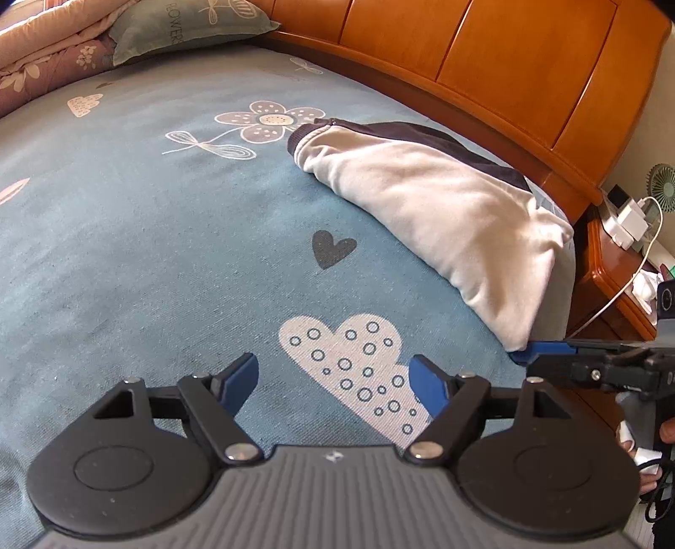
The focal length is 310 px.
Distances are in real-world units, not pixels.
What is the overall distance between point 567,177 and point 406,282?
0.439 metres

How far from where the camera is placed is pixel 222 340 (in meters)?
0.182

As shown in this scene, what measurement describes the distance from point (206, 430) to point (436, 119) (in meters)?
0.640

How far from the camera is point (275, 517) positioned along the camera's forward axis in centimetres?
4.3

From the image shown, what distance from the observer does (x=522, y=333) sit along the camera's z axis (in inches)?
8.44

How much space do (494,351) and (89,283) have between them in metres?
0.317

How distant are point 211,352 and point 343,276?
0.363 feet

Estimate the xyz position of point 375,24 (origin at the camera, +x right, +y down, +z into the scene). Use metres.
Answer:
(0.091, -0.561, 0.504)

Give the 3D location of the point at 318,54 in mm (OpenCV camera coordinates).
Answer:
(-37, -554, 613)

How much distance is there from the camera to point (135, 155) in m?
0.277

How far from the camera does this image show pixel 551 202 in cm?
44.1

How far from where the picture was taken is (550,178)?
446mm

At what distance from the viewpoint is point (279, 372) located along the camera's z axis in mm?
179

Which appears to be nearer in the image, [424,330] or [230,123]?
[424,330]

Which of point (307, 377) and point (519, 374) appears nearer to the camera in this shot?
point (307, 377)

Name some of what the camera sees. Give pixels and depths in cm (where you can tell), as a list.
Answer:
- blue patterned bedsheet (168, 253): 21.1 cm
- dark back panel (450, 145): 35.9 cm
- small fan (662, 188)
- rolled quilt (50, 46)
- grey-green pillow (185, 25)
- orange wooden headboard (484, 55): 41.6 cm

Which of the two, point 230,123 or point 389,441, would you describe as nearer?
point 389,441

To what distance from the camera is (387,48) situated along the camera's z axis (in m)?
0.524
